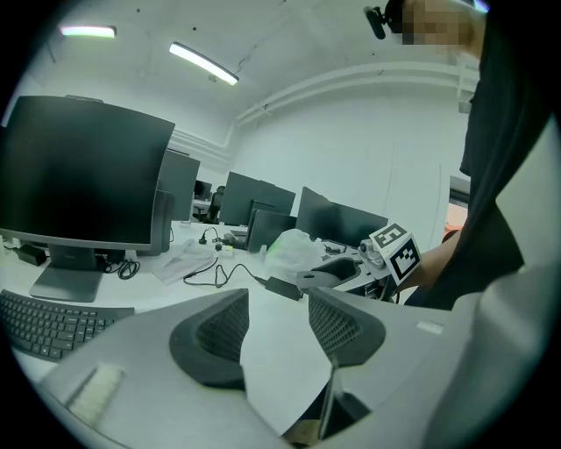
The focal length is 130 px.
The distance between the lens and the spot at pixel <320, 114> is 66.8 inches.
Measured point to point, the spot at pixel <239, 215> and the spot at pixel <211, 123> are 120.7 inches apart.
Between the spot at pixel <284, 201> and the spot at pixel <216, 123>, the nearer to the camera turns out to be the spot at pixel <284, 201>.
